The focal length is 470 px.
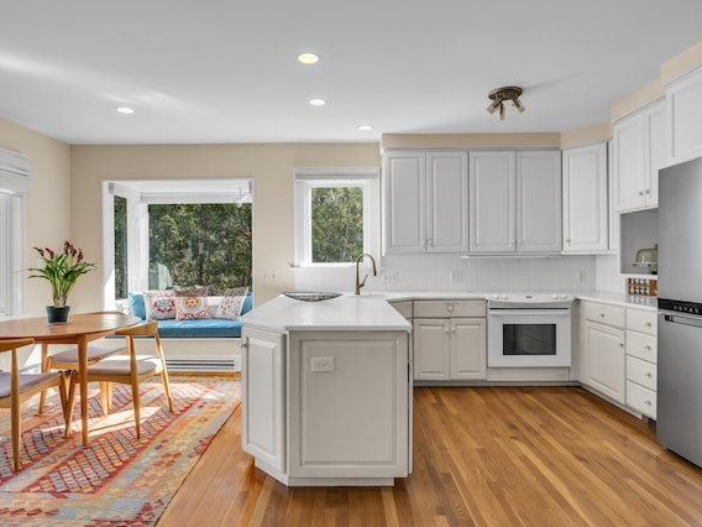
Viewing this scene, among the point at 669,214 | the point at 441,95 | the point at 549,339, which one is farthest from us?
the point at 549,339

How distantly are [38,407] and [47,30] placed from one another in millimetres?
2779

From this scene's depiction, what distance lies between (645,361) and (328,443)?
237 cm

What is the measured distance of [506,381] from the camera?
4.36 meters

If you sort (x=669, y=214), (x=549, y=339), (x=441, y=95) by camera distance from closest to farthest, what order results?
(x=669, y=214) < (x=441, y=95) < (x=549, y=339)

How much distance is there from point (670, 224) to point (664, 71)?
1077 millimetres

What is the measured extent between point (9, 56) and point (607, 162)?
4647 mm

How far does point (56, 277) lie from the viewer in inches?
130

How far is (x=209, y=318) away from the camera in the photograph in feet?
17.4

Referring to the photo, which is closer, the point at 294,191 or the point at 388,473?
the point at 388,473

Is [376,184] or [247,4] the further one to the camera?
[376,184]

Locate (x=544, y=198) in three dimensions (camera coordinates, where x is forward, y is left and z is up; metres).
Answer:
(4.60, -1.88, 0.63)

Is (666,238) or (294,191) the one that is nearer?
(666,238)

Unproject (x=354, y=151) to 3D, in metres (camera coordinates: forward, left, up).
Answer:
(4.96, -0.03, 1.18)

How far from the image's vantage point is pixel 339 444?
2.36 metres

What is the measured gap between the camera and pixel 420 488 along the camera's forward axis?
7.94ft

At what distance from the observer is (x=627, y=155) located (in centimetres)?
384

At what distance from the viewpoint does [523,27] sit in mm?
2564

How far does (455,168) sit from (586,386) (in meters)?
2.33

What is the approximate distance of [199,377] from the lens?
4.63m

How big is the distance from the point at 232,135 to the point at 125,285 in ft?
7.69

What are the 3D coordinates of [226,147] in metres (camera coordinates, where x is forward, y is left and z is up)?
(4.98, 1.32, 1.23)

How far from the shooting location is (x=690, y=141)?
2.81m
